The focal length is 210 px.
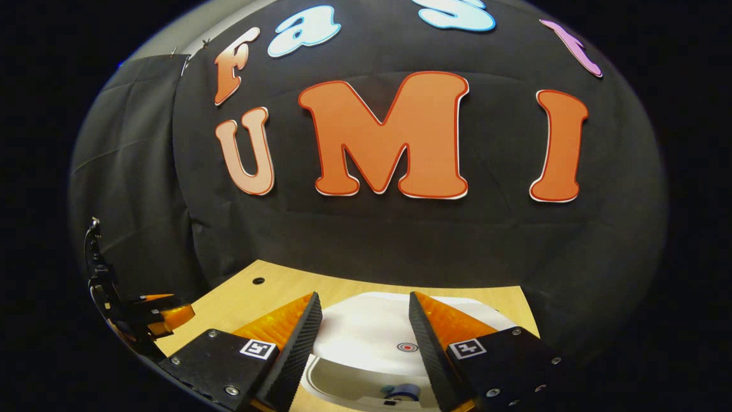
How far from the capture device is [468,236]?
1.440 ft

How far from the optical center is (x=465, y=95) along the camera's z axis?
283mm

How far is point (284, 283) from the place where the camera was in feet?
2.31

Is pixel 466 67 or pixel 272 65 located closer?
pixel 466 67

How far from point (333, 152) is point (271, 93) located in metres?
0.25

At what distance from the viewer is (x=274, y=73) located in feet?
1.20

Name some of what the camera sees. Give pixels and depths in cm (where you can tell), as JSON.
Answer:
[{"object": "table", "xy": [235, 305], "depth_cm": 55.3}, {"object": "white lid", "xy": [368, 333]}]

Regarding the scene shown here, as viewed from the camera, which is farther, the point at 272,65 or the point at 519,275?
the point at 519,275

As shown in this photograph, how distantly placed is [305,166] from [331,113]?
0.17 metres

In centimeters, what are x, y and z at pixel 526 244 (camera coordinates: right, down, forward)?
(41.8, 11.0, 39.7)

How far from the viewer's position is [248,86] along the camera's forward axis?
0.41m

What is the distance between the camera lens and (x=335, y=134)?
39.7 centimetres

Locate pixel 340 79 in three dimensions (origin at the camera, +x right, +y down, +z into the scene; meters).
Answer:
(-0.050, -0.290, 0.336)

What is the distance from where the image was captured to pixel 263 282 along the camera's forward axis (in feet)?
2.31

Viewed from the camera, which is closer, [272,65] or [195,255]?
[272,65]

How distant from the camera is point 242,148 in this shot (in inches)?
20.72

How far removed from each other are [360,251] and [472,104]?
503 millimetres

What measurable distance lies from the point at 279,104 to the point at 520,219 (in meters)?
0.65
